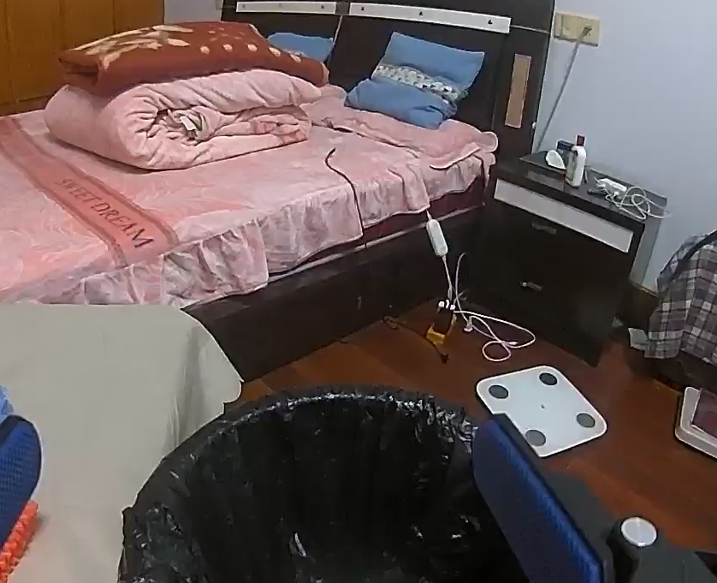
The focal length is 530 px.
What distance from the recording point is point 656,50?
133.9 centimetres

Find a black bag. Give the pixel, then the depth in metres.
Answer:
(340,556), 0.498 metres

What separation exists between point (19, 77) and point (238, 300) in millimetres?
2709

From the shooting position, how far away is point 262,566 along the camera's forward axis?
1.437 feet

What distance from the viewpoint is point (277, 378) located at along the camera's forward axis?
1.281 meters

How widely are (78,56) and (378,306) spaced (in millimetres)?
1125

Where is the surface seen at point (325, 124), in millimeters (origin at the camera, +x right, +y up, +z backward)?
(-101, 569, -1731)

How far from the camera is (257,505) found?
1.481 ft

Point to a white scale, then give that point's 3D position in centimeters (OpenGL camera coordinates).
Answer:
[542,395], at (49.1, -27.1, -130.6)

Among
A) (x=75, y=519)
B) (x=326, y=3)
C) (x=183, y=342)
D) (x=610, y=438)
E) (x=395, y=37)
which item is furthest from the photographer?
(x=326, y=3)

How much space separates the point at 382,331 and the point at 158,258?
2.431 ft

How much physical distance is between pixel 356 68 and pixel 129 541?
2.111 m

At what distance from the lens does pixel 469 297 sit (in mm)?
1687

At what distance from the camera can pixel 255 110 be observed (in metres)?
1.411

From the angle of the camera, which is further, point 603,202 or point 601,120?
point 601,120

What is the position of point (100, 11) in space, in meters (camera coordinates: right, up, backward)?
(-1.632, 1.876, -2.802)

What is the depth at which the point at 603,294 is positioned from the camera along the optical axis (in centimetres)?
137.3

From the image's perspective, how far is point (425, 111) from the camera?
1676mm
